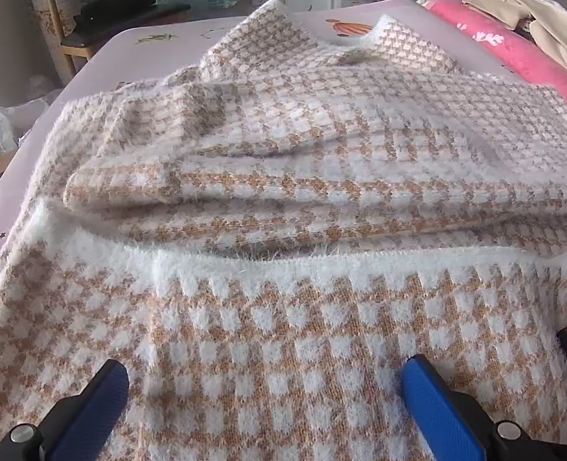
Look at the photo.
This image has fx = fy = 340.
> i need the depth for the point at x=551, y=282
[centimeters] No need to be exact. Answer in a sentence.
Relative to the camera, the point at x=551, y=282 sits at a depth of 13 centimeters.
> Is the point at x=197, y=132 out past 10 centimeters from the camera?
yes
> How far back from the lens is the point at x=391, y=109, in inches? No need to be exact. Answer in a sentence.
From the lens, the point at x=391, y=109 is about 8 inches away.
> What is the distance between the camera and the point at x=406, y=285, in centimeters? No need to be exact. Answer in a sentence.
The point at x=406, y=285 is at a depth of 12 centimeters.
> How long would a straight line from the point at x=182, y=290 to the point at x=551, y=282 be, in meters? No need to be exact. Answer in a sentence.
The distance from the point at x=182, y=290 to the point at x=551, y=282 is 0.17 meters.
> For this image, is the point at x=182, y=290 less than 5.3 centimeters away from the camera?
no
